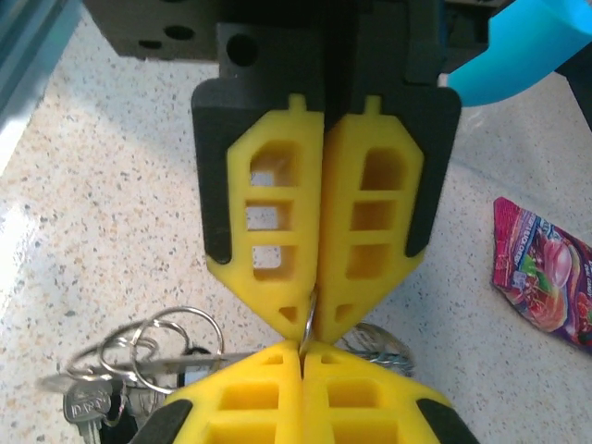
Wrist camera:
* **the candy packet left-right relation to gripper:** right
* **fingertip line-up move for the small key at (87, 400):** left 66 millimeters and down 25 millimeters
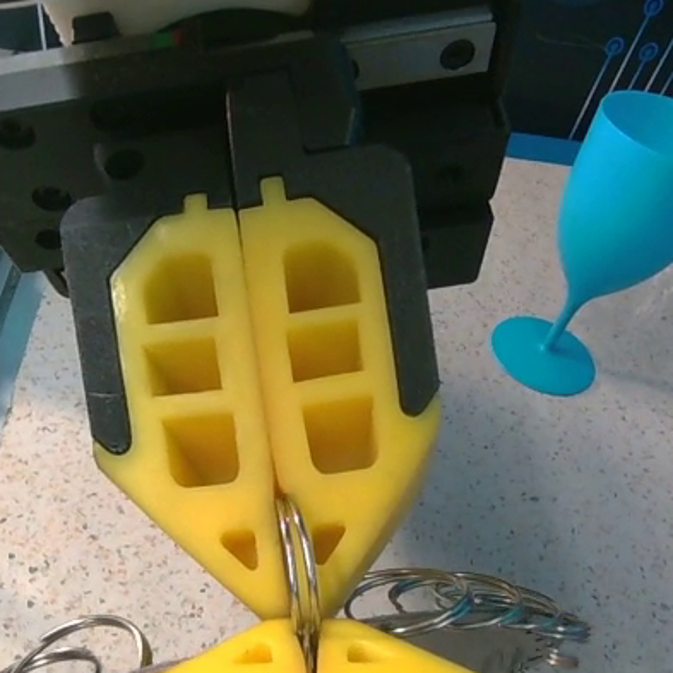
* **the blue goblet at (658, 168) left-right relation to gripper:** right
